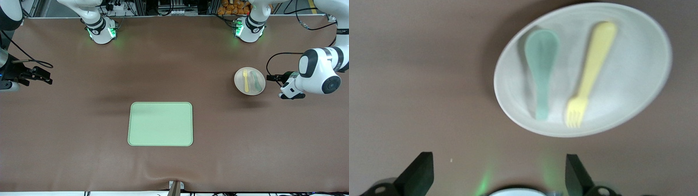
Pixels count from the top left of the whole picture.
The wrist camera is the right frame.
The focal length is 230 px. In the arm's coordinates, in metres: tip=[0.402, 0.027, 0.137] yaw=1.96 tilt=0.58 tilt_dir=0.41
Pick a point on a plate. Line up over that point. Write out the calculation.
Plate: pixel (634, 50)
Where the gripper would land: (502, 67)
Offset right in the picture ~ 0.155 m
Offset up in the picture ~ 0.013 m
Picture right, in the arm's axes = (cos(yaw), sin(yaw)) = (cos(1.96), sin(1.96)) = (-0.379, 0.925)
Picture up, in the arm's axes = (-sin(yaw), cos(yaw)) = (-0.925, -0.379)
Move = offset right * picture right + offset up * picture up = 0.155 * (-0.379, 0.925) + 0.013 * (-0.925, -0.379) = (-0.071, 0.138) m
New position = tip + move = (0.402, 0.027) + (-0.071, 0.138) = (0.331, 0.165) m
Length of the move = sqrt((-0.071)**2 + 0.138**2) = 0.155 m
Lined up before moving (within 0.02 m)? 0.155 >= 0.02, so no
